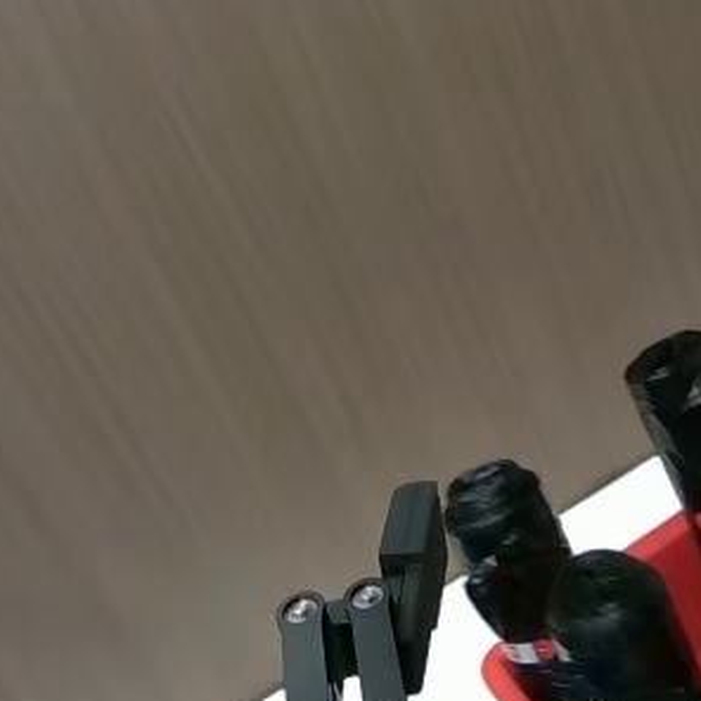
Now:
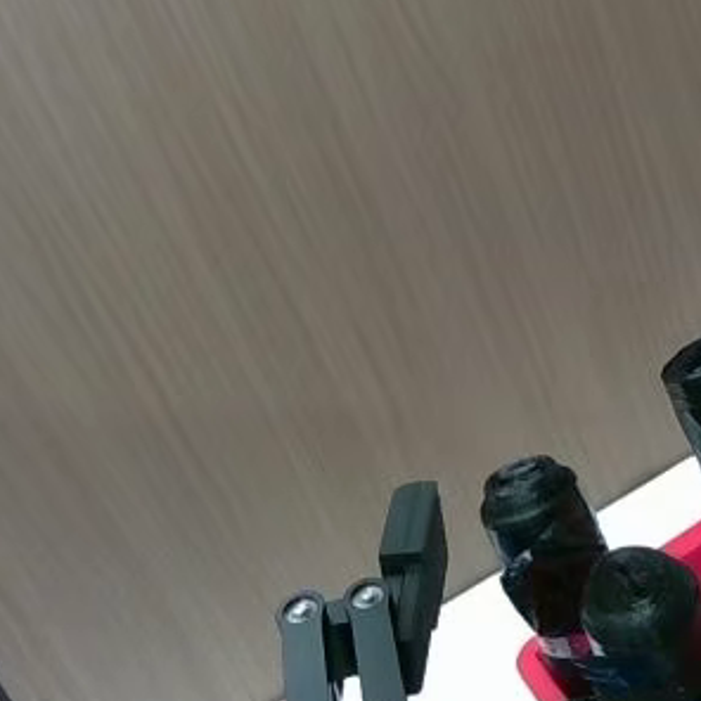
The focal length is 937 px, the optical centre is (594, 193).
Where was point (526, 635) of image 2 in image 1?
[491, 641]
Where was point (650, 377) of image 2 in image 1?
[612, 379]
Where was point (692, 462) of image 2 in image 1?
[655, 464]
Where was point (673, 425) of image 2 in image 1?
[637, 426]
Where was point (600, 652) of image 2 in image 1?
[567, 657]
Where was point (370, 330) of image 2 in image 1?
[329, 336]
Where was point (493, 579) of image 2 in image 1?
[457, 584]
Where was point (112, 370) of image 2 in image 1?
[62, 380]
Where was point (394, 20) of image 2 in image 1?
[352, 22]
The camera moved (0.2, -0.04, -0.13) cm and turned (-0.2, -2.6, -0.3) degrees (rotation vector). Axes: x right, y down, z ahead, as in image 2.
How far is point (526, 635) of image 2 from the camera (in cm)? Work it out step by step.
In image 1: (491, 641)
Lens distortion: small
With the camera's turn undone = (491, 641) rotated by (0.2, 2.6, 0.3) degrees = (532, 635)
Disparity in x = 532 − 526 = 6 px, too small to triangulate
Estimated depth ≈ 52.3 cm
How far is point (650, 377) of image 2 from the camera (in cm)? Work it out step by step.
In image 1: (612, 379)
Lens distortion: small
With the camera's turn undone = (612, 379) rotated by (0.2, 2.6, 0.3) degrees = (654, 376)
Disparity in x = 654 − 650 = 4 px, too small to triangulate
Estimated depth ≈ 61.2 cm
